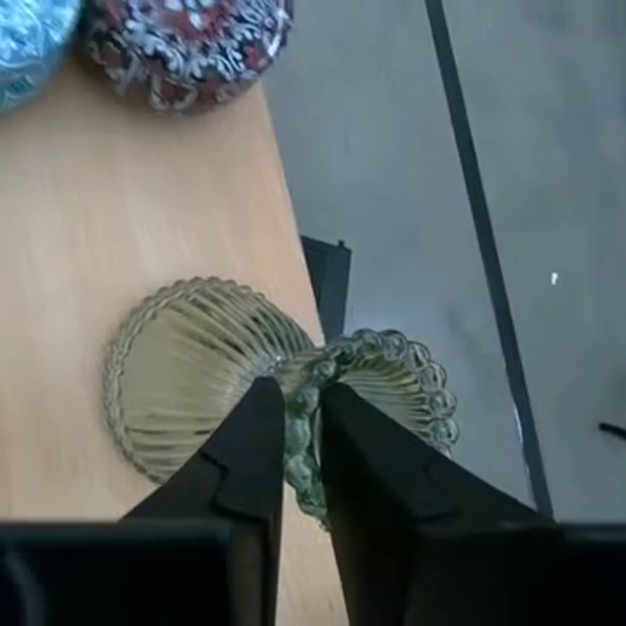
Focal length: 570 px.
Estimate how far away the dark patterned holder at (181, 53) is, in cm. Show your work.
True size ≈ 5.4 cm
Opposite edges: (89, 57), (277, 57)
Size in pixels = 277 - 89 = 188 px
Distance = focal length × true size / size in pixels = 570 × 5.4 / 188 = 16.4 cm
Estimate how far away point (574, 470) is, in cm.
176.4
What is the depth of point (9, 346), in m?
0.160
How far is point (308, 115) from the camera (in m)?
1.411
